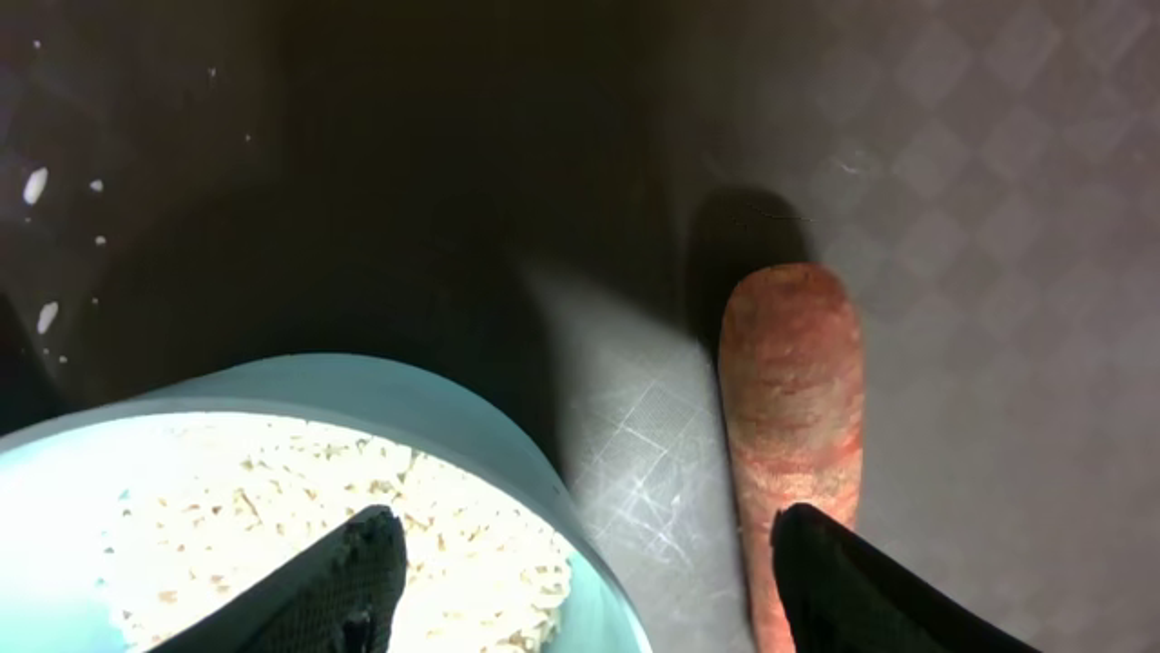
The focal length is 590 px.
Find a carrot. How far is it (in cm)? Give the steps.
Location: (791, 341)
Edge pixels: (731, 458), (861, 458)
Size in the image = 861 − 731 = 130 px
Actual size ≈ 2.4 cm
Distance = focal length × actual size ÷ size in the image = 590 × 2.4 ÷ 130 = 10.9 cm
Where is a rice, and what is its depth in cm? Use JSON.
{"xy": [211, 525], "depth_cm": 12.1}
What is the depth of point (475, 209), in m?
0.112
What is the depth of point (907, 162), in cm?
11.6
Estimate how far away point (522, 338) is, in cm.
12.1
